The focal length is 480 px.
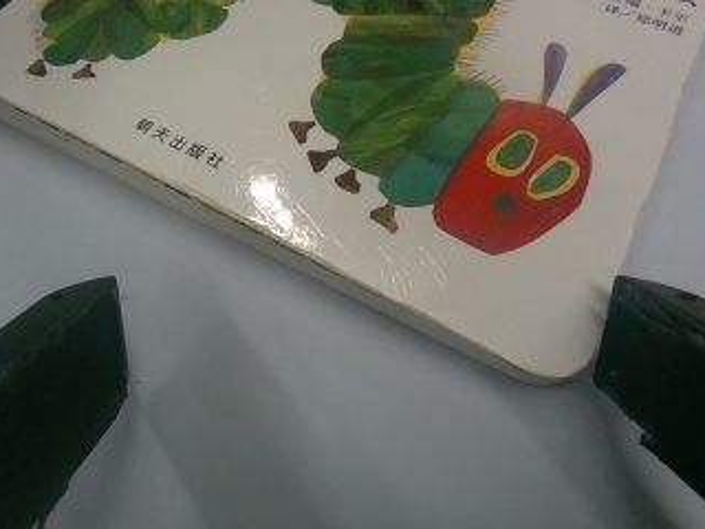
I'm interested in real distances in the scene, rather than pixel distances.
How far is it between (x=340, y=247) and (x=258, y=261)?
0.030 meters

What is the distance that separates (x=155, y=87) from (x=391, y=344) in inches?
3.10

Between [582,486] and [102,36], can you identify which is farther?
[102,36]

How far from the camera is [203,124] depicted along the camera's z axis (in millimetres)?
101

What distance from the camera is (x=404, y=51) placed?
11.4 cm

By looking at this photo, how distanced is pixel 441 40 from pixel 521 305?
68 millimetres

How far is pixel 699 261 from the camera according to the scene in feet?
0.364

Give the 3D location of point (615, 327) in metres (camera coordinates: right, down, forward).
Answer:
(0.042, 0.010, 0.080)

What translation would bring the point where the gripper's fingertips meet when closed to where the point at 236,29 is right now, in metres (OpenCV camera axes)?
(-0.029, -0.066, 0.005)

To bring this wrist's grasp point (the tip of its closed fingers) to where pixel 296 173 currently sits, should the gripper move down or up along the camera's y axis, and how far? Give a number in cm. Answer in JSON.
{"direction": "up", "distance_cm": 2.5}

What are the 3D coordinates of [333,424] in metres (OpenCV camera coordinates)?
(-0.004, 0.032, 0.095)

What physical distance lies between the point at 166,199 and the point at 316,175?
4.3 cm

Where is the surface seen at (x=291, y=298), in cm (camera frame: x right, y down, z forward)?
(-1.4, 0.8, 10.7)

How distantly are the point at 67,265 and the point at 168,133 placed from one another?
4.3 centimetres

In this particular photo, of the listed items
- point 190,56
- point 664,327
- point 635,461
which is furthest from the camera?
point 190,56

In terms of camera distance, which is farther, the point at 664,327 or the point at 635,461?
the point at 635,461

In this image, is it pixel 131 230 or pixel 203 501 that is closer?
pixel 203 501

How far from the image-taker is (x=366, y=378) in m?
0.099

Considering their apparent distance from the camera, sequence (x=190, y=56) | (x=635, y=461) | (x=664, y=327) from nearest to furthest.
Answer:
(x=664, y=327) < (x=635, y=461) < (x=190, y=56)

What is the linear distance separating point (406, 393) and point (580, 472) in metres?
0.034

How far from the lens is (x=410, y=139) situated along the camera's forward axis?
10.1 centimetres

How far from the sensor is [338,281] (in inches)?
3.66

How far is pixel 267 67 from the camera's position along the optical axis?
4.35 inches

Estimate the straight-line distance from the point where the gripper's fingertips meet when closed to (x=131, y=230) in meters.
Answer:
0.058

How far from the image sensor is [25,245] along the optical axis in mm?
115

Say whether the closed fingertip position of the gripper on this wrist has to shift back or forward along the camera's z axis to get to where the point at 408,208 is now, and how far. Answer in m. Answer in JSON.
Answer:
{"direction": "back", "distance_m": 0.018}

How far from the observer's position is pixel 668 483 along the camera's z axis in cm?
9.1
